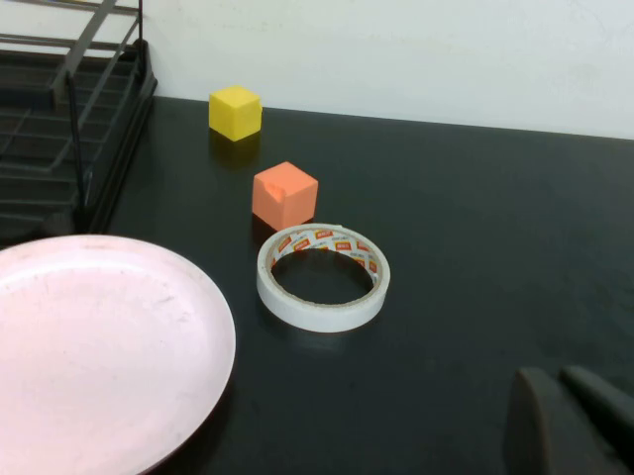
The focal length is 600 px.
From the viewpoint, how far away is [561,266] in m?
0.513

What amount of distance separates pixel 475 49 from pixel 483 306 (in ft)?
1.096

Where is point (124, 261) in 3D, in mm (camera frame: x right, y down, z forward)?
(-134, 8, 423)

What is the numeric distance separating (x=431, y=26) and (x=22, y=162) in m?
0.426

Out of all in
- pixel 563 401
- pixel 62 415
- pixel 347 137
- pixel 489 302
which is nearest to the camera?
pixel 563 401

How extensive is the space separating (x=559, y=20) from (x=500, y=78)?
8.1 cm

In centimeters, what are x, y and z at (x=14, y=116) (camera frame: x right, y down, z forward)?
(-27.7, -12.4, 55.9)

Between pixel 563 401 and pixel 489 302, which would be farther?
pixel 489 302

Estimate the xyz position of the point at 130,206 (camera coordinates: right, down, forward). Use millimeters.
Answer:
(-152, -36, 496)

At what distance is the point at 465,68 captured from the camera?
676 mm

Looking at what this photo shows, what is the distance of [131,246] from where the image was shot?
0.421 m

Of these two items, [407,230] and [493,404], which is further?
[407,230]

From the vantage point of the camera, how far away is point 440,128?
2.222 ft

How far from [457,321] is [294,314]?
123mm

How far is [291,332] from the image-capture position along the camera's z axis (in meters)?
0.413

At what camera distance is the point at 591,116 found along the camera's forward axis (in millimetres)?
722

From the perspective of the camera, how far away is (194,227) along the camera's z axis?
487 mm

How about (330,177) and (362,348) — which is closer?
(362,348)

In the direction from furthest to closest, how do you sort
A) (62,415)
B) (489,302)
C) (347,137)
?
(347,137) > (489,302) > (62,415)

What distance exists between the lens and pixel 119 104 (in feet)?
1.834

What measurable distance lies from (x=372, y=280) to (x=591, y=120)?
1.407 ft

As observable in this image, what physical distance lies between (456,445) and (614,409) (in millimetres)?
282

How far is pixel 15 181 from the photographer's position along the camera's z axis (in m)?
0.485
